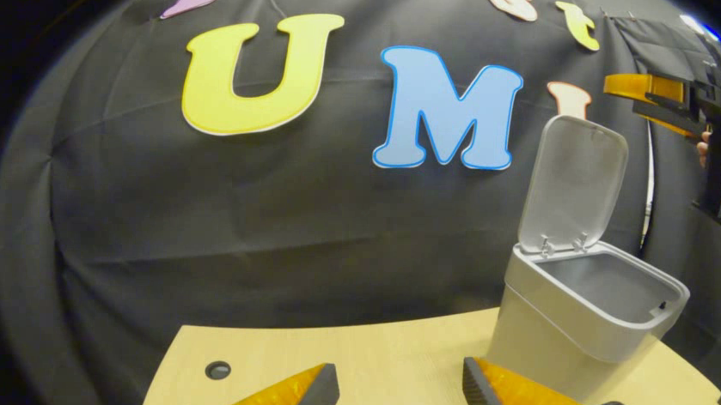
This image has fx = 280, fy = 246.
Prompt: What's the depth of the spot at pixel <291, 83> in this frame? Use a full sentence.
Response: The camera sees the spot at pixel <291, 83> at a depth of 51.3 cm.

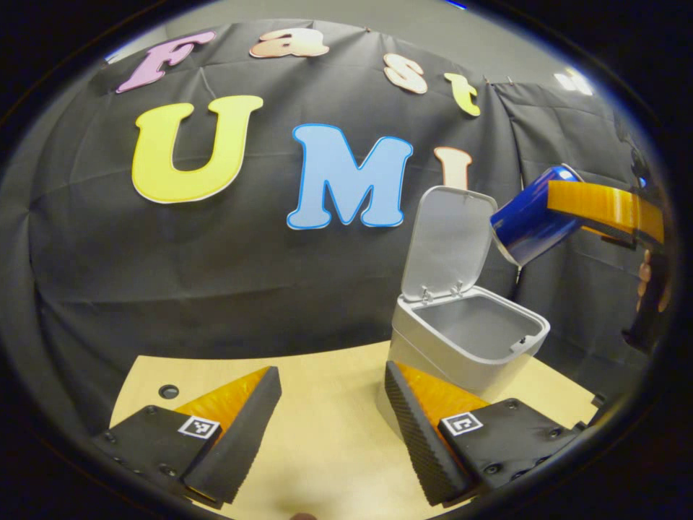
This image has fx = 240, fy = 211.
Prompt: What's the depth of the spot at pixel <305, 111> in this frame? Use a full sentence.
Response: The camera sees the spot at pixel <305, 111> at a depth of 50.6 cm.

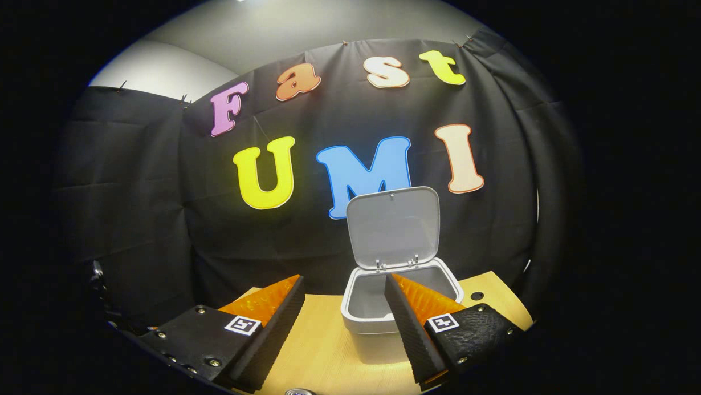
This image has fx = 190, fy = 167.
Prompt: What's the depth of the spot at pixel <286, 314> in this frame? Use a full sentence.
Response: The camera sees the spot at pixel <286, 314> at a depth of 8.6 cm.

